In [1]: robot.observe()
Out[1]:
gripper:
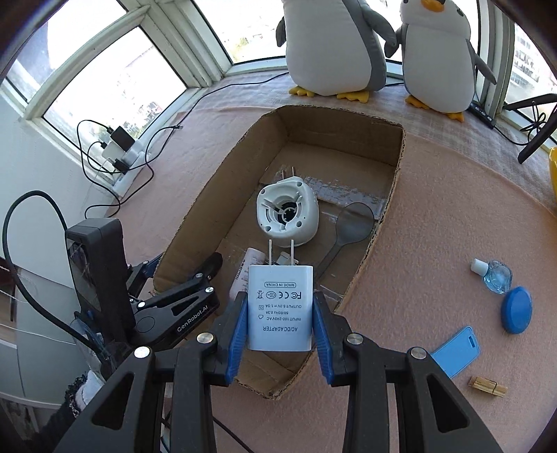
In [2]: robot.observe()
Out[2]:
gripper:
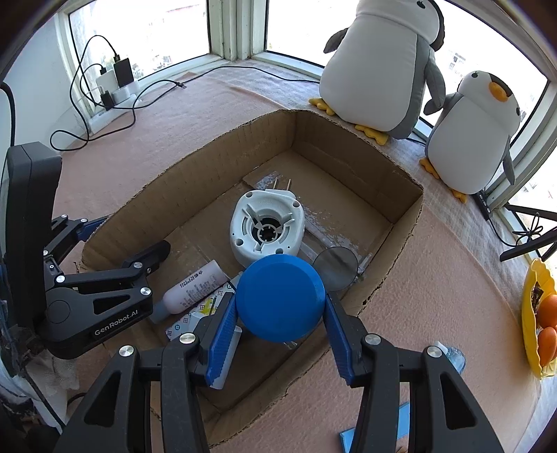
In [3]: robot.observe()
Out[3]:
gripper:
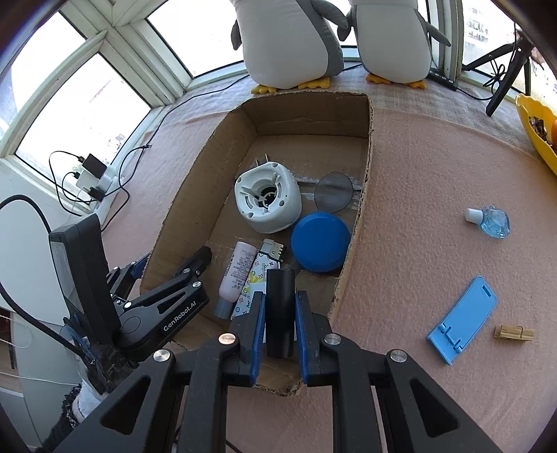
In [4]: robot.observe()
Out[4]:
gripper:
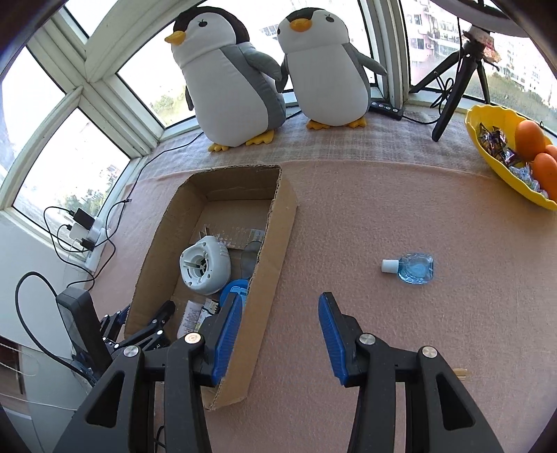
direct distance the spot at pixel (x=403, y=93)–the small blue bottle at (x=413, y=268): 32.7cm
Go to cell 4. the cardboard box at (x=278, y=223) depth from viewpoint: 21.6cm
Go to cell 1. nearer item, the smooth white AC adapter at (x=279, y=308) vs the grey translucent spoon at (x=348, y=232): The smooth white AC adapter
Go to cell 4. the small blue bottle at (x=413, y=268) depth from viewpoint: 17.8cm
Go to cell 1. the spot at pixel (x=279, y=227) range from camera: 18.3cm
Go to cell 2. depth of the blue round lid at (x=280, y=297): 11.0cm
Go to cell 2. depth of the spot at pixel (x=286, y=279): 11.2cm
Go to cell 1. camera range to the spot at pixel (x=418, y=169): 20.5cm
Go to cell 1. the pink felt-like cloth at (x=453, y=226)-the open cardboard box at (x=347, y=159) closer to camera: The pink felt-like cloth
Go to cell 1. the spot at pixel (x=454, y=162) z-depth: 19.0cm
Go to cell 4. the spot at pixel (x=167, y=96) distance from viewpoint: 44.8cm
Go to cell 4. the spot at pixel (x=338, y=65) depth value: 21.5cm
